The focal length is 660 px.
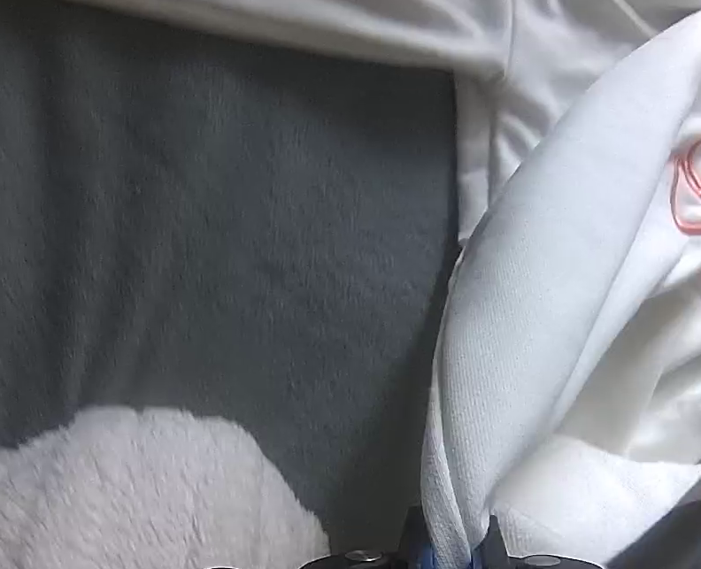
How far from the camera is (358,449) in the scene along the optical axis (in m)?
0.296

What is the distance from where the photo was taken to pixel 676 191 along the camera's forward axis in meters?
0.338

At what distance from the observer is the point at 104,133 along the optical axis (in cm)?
25.6

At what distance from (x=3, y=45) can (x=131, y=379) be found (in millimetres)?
153

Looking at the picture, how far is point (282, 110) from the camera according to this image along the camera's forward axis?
283 mm

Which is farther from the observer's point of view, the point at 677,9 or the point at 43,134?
the point at 677,9

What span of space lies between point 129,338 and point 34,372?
0.144 ft

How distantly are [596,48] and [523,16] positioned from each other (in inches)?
1.83

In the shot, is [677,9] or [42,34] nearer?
[42,34]

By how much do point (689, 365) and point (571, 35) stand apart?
0.670ft

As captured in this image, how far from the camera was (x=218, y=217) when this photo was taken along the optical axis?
0.278 meters

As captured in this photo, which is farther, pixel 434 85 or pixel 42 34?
pixel 434 85

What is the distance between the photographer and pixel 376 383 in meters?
0.299

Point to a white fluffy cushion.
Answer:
(98, 528)

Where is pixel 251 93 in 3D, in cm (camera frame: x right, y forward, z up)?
(-4.4, 27.7, 8.3)

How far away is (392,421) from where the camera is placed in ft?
0.985

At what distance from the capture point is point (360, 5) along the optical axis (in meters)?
0.279

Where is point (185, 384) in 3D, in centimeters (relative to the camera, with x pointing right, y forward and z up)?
(-7.1, 27.5, -4.1)
